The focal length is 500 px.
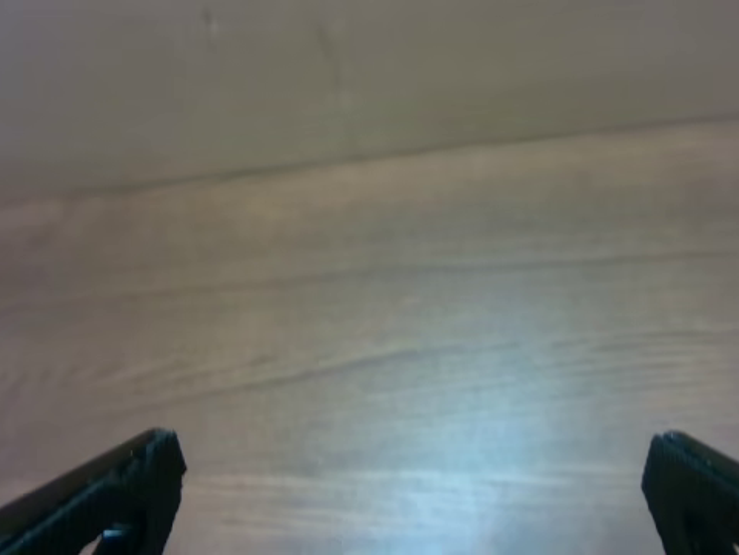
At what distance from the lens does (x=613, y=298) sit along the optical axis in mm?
493

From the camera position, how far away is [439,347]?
516 mm

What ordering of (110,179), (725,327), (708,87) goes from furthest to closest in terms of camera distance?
(110,179), (708,87), (725,327)

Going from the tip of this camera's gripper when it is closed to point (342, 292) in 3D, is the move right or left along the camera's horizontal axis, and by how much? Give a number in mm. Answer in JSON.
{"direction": "left", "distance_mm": 37}

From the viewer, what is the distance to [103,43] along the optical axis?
527 mm

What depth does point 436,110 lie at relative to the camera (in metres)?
0.576

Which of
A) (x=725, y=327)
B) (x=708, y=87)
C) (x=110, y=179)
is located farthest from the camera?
(x=110, y=179)

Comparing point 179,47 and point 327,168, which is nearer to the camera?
point 179,47

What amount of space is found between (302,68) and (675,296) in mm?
454

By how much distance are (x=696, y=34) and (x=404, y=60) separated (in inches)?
11.74

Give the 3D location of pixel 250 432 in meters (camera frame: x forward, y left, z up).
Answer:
(0.526, 0.121, -0.159)

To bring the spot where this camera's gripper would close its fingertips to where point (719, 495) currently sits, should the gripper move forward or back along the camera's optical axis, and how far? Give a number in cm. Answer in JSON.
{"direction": "back", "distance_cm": 2.6}

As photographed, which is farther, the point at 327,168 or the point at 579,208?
the point at 327,168

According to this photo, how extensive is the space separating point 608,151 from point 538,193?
10.2 centimetres

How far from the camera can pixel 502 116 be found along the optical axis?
0.579 metres

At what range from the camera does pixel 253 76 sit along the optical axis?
551 mm

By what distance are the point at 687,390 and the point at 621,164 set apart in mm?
268

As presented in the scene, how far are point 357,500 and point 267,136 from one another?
429 mm

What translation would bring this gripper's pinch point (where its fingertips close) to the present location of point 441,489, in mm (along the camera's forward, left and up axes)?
(360, -58, -160)

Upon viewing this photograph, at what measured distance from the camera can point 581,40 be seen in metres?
0.489

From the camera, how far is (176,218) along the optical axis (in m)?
0.686

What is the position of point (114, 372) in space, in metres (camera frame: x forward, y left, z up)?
(0.599, 0.292, -0.109)

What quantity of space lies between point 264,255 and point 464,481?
0.349 metres

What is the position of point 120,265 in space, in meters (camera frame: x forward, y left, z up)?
(0.671, 0.319, 0.015)

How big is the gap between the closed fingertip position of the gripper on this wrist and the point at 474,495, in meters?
0.397

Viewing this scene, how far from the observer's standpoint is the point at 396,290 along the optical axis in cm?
55.8
